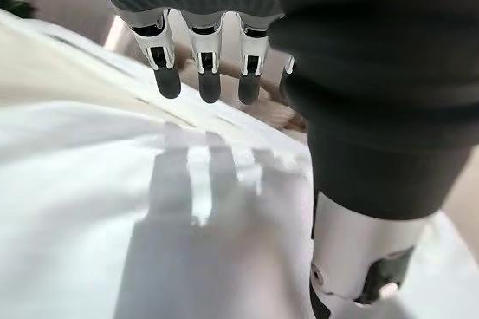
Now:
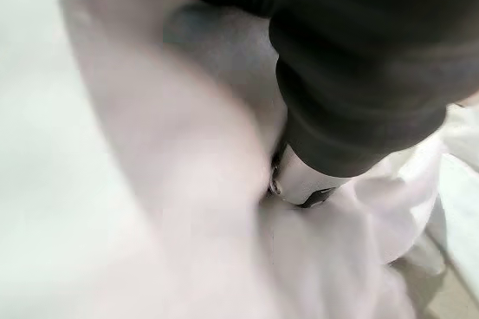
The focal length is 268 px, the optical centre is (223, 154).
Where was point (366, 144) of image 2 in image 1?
on the gripper
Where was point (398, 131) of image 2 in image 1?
on the gripper
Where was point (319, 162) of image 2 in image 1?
on the gripper
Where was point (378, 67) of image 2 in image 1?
on the gripper
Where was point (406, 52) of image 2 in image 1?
on the gripper
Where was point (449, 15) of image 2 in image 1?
on the gripper
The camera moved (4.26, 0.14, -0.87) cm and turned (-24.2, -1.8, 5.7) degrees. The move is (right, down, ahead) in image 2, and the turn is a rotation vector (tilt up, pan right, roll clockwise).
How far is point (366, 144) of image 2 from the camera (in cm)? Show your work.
Match in image 1: it moves with the camera, so can't triangulate
Depth ≈ 6.0 cm
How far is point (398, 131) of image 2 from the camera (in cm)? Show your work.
Match in image 1: it moves with the camera, so can't triangulate
Depth ≈ 5.6 cm
